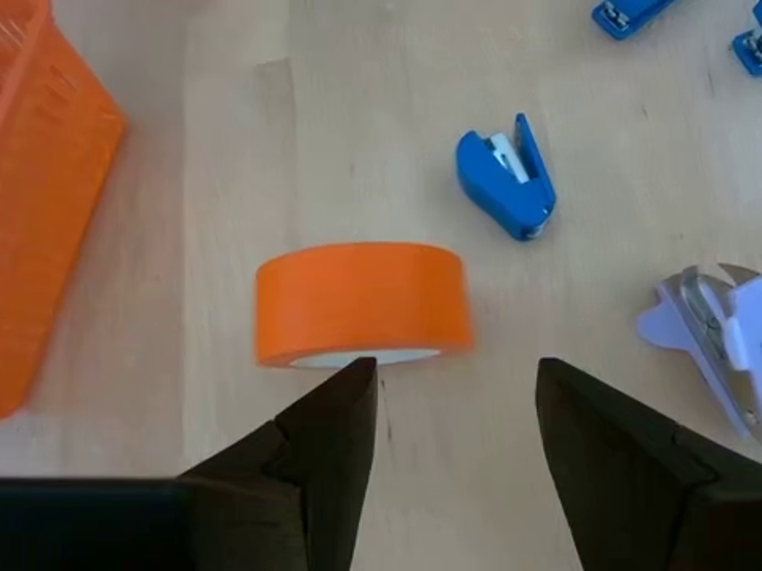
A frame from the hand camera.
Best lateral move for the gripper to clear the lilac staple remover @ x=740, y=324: left.
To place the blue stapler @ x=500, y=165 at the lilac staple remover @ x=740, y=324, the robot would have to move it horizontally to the right in the image.
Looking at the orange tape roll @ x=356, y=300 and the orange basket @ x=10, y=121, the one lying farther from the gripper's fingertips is the orange basket.
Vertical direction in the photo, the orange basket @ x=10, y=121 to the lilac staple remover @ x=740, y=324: down.
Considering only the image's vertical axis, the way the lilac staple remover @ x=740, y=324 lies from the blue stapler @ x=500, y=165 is down.
